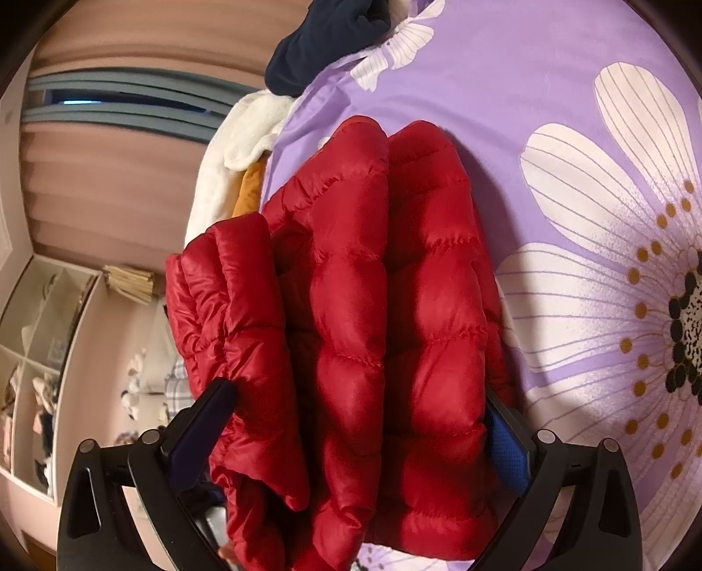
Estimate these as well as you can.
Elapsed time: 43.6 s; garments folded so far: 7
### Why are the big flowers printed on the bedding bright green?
They aren't green; their petals are white.

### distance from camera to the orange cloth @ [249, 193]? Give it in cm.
The depth is 49.6 centimeters.

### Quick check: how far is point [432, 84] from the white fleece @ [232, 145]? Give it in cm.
About 45.5 centimeters.

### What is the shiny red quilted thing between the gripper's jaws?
It looks like a folded red puffer jacket.

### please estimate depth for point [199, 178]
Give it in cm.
53.2 centimeters or so.

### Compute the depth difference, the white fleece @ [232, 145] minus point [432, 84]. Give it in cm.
About 27.9 centimeters.

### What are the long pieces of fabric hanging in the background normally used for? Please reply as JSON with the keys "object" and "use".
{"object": "curtains", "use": "covering a window to block light and give privacy"}

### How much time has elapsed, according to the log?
The log gives an elapsed time of 43.6 s.

